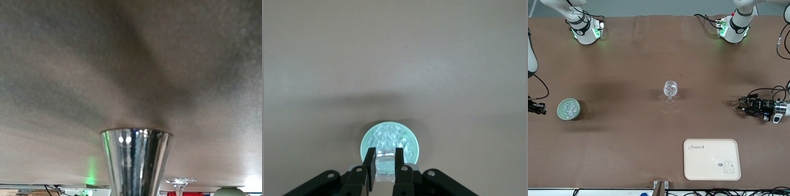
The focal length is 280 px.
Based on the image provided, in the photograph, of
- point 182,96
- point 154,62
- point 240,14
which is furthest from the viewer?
point 182,96

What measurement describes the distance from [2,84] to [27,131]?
6.9 centimetres

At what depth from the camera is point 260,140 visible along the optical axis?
0.155m

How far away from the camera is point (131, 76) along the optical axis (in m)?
0.079

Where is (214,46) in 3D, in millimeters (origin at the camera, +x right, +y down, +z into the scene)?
(18, -11, 62)

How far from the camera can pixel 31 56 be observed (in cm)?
7.0

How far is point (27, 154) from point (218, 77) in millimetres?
204

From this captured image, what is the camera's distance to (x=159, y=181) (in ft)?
0.485

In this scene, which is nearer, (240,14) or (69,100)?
(240,14)

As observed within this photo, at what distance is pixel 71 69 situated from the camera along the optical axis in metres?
0.076

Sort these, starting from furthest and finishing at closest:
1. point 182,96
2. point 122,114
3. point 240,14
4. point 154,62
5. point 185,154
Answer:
point 185,154, point 122,114, point 182,96, point 154,62, point 240,14

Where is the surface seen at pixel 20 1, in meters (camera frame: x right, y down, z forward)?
(-0.019, -0.016, 0.051)

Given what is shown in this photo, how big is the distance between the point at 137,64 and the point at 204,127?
7.2 centimetres

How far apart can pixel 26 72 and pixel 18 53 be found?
0.037ft

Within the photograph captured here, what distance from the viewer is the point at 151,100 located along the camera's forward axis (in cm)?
9.7

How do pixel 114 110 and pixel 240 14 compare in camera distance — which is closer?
pixel 240 14

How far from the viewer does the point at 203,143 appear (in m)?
0.171

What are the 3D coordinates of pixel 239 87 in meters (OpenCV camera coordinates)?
(0.032, -0.003, 0.083)

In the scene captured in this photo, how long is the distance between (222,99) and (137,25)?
0.050 m

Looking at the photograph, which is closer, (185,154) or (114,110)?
(114,110)

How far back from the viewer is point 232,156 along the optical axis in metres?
0.224

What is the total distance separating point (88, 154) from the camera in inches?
9.05

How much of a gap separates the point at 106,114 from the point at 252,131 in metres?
0.073
